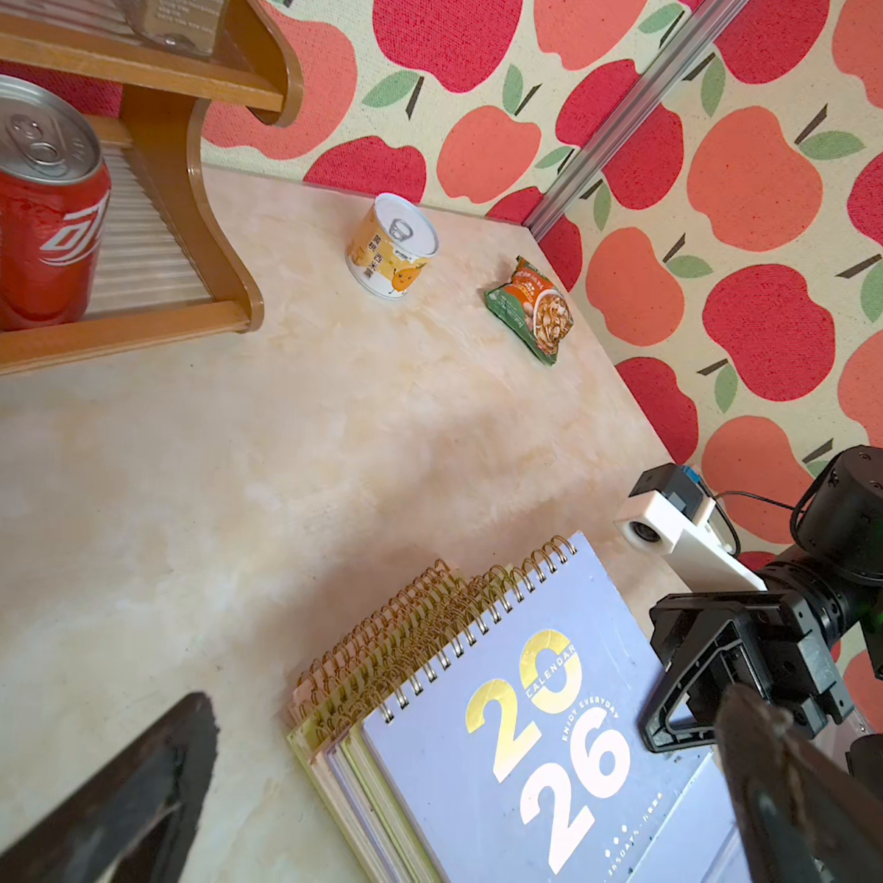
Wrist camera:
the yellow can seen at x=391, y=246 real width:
0.072 metres.
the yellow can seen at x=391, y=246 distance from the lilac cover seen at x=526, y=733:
0.387 metres.
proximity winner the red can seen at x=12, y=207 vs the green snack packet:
The red can.
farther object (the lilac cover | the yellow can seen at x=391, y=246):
The yellow can.
